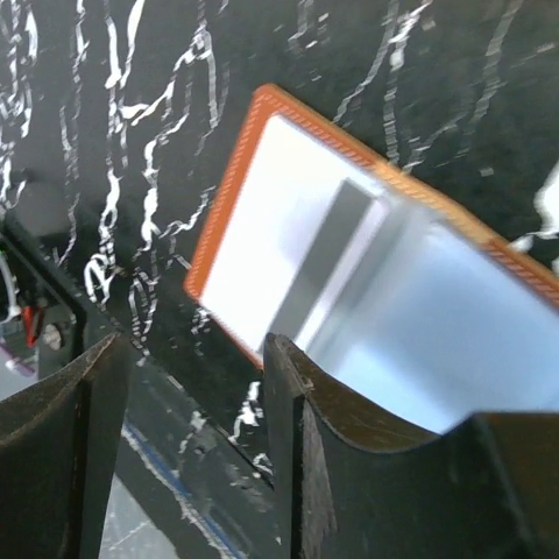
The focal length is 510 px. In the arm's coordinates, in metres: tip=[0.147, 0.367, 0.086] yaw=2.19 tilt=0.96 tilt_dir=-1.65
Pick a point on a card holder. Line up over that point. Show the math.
Card holder: at (347, 262)
Spot straight below the gripper: (314, 298)
Gap right in the picture: about 0.013 m
Gap up in the picture: about 0.017 m
Picture right, in the arm's axes = (cos(yaw), sin(yaw)) = (cos(2.19), sin(2.19)) = (-0.580, 0.814)
Picture up, in the arm's axes = (-sin(yaw), cos(yaw)) = (-0.814, -0.580)
Move = gap right * picture right + gap up * picture up = 0.013 * (-0.580, 0.814) + 0.017 * (-0.814, -0.580) = (-0.021, 0.001) m
Goal = tip + move = (0.147, 0.367) + (-0.021, 0.001) = (0.126, 0.368) m
Length of the move = sqrt((-0.021)^2 + 0.001^2) = 0.021 m
Lined up to begin with (within 0.02 m)? 0.021 >= 0.02, so no
